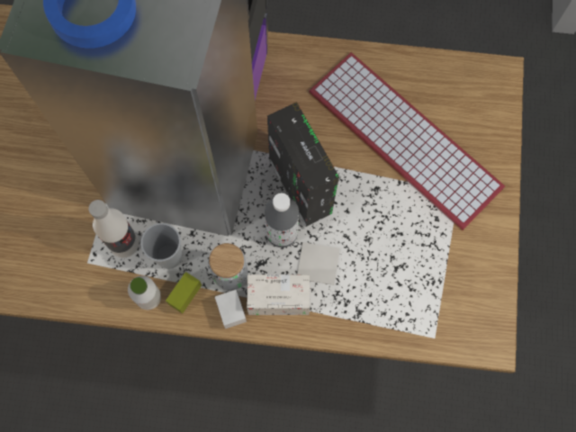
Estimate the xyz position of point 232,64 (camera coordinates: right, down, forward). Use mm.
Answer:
(-82, -226, 1162)

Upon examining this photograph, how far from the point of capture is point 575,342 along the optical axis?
231.4 cm

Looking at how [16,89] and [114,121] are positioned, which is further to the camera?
[16,89]

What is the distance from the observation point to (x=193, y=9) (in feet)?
3.213

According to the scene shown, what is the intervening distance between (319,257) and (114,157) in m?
0.488

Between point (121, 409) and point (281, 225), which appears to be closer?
point (281, 225)

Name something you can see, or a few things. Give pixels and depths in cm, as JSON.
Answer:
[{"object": "box", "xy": [301, 164], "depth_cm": 137.7}, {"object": "block", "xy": [230, 309], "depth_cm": 148.5}]

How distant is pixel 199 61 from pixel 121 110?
0.159 meters

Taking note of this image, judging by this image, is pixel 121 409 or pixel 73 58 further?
pixel 121 409

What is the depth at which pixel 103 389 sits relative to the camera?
227.0cm

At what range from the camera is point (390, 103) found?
1.639m

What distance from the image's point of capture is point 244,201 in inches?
62.65

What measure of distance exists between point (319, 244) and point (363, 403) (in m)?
0.863

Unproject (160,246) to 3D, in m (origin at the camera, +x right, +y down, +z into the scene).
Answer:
(-0.253, 0.060, 1.550)

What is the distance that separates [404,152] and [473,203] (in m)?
0.175

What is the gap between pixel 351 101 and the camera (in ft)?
5.381

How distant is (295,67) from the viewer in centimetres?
168.2

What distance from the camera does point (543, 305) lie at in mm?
2347
